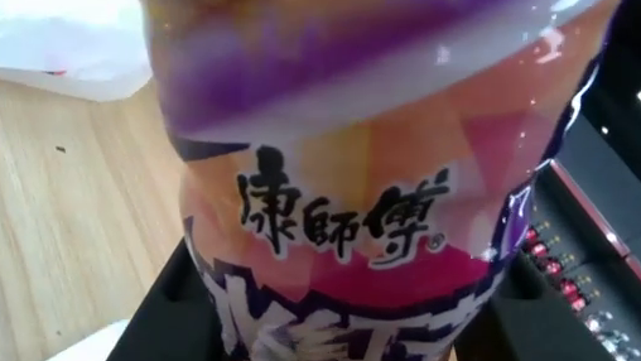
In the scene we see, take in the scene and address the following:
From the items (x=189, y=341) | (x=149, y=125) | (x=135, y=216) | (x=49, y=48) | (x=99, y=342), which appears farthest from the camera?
(x=149, y=125)

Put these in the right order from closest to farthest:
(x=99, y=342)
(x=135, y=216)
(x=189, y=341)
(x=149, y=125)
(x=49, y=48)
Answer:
1. (x=189, y=341)
2. (x=99, y=342)
3. (x=49, y=48)
4. (x=135, y=216)
5. (x=149, y=125)

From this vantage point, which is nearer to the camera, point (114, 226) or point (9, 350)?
point (9, 350)

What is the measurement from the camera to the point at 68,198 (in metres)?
0.23

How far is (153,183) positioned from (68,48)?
12.3cm

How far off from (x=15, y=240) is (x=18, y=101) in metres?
0.10

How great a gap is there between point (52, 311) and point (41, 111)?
0.14 metres

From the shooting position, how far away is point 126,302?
0.734ft

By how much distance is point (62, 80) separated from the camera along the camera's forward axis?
0.865ft

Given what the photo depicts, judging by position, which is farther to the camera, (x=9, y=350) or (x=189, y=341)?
(x=9, y=350)

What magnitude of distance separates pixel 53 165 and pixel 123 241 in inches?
2.38

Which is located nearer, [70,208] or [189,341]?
[189,341]

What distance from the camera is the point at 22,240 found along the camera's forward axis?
0.625 ft

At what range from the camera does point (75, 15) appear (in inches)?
8.70

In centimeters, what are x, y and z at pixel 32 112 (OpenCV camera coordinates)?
(-18.0, -4.2, 25.0)

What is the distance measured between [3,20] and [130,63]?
108 mm

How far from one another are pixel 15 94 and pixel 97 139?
5.9cm

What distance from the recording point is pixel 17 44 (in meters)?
0.20

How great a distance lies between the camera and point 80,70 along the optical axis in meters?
0.25

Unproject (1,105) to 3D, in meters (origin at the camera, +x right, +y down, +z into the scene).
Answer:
(-0.185, -0.044, 0.231)

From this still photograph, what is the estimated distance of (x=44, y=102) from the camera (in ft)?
0.87

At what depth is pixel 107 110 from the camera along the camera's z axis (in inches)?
13.04

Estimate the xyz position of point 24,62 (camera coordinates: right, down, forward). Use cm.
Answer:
(-15.6, -6.2, 21.1)
